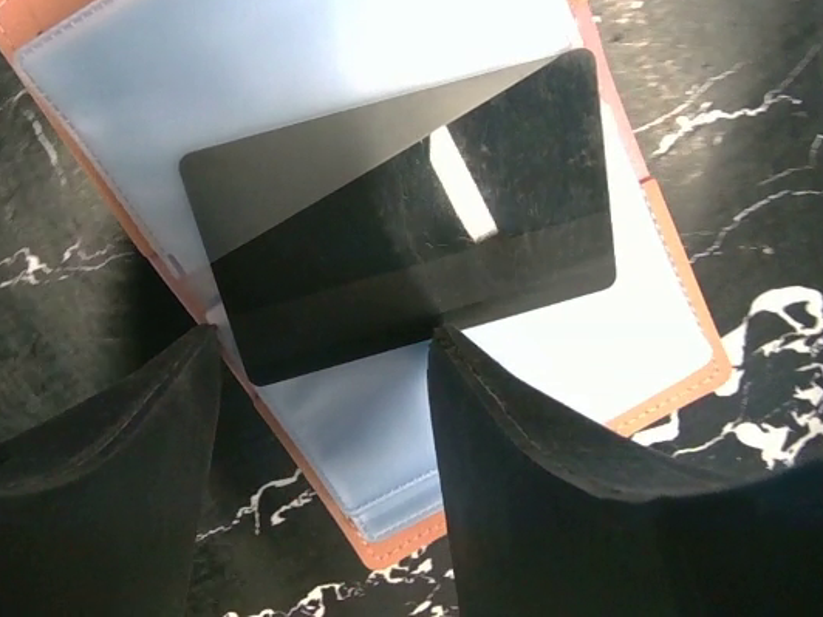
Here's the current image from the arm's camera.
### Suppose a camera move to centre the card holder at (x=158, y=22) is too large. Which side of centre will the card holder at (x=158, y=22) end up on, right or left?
right

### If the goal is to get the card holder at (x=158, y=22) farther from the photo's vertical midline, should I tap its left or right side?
right

